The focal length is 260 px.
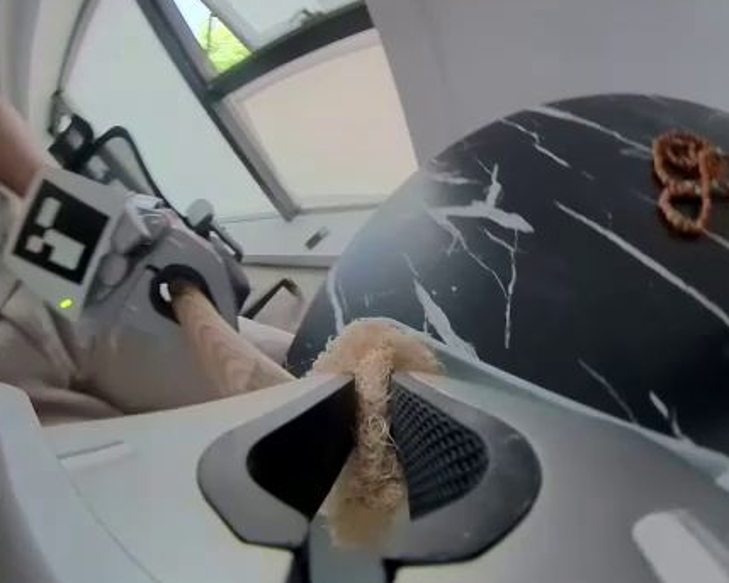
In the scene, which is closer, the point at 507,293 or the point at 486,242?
the point at 507,293

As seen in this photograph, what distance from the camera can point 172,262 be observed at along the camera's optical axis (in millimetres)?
174

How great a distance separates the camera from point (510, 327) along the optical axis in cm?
15.1

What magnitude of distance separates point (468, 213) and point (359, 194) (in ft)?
3.561

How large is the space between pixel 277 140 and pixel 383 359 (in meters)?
1.264

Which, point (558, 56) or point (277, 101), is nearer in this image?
point (558, 56)

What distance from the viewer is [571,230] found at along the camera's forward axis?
16.4cm

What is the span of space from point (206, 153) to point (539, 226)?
1568mm

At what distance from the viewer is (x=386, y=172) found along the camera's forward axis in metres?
1.066

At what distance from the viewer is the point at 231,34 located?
0.841 m

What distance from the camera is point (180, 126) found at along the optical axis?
3.359ft

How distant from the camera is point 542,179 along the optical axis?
0.197 m

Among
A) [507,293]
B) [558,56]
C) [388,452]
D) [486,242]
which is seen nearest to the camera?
[388,452]

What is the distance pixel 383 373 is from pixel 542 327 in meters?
0.107

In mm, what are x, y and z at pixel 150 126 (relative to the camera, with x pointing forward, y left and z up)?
(1054, 1280, 908)

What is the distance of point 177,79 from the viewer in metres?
0.789

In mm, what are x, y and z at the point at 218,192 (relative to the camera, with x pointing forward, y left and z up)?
(1415, 931, 594)

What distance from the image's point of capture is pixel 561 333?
0.136 m

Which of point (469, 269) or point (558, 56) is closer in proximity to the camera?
point (469, 269)

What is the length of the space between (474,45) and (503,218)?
0.484 meters

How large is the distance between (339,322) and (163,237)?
0.152 metres

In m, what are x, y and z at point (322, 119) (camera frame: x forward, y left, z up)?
(0.917, 0.184, 0.711)

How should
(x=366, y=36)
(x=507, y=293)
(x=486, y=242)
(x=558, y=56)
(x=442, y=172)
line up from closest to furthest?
(x=507, y=293)
(x=486, y=242)
(x=442, y=172)
(x=558, y=56)
(x=366, y=36)
